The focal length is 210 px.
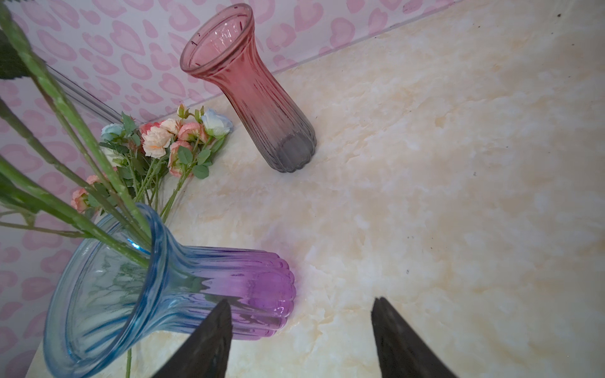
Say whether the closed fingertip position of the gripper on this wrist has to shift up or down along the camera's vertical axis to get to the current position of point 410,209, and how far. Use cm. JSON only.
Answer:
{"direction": "up", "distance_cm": 2.5}

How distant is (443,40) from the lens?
0.378m

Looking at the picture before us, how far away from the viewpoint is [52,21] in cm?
49.5

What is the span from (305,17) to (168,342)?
643mm

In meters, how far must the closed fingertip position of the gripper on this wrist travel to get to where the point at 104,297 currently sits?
0.169

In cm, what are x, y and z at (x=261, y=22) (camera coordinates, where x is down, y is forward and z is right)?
(-35.3, 47.7, -8.8)

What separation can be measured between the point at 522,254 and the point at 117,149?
2.698 feet

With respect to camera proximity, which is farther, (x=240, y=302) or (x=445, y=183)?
(x=445, y=183)

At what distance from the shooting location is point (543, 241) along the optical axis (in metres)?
0.226

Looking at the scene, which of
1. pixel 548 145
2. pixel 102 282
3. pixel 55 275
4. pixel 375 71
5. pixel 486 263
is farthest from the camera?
pixel 55 275

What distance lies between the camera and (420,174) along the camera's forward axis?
0.302 metres

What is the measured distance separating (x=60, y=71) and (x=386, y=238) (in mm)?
939

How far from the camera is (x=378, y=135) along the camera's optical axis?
1.157 ft

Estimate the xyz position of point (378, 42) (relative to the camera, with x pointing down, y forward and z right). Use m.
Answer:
(-0.285, 0.440, 0.161)

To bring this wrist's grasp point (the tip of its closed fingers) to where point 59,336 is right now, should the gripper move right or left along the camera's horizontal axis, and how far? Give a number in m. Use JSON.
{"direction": "left", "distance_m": 0.157}

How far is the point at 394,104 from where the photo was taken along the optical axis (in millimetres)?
365

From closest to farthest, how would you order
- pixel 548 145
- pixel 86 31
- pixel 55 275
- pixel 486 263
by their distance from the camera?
1. pixel 486 263
2. pixel 548 145
3. pixel 86 31
4. pixel 55 275

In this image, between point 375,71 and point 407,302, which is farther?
point 375,71

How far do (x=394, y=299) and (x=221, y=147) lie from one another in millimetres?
448

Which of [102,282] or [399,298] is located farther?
[399,298]

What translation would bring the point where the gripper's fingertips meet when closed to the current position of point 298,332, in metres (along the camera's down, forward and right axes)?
(0.128, 0.189, -0.002)

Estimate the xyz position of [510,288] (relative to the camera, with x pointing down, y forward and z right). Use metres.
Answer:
(0.097, 0.221, 0.219)

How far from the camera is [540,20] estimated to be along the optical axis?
12.70 inches

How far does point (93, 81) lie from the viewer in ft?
2.060

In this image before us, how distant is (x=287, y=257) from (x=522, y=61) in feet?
1.447

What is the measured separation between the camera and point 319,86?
0.456 meters
